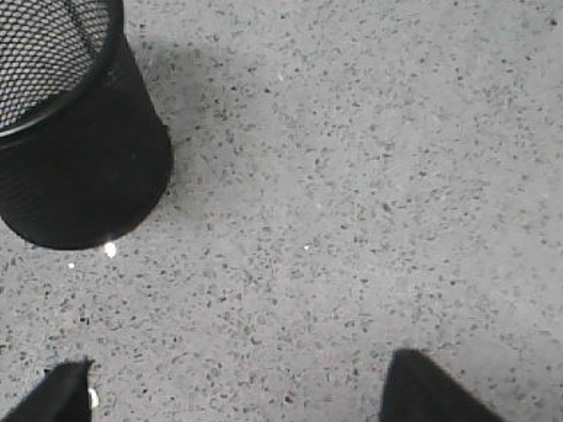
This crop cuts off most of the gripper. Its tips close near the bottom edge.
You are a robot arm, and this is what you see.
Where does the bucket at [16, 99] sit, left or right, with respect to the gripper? Left.
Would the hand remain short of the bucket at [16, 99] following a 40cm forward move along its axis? No.
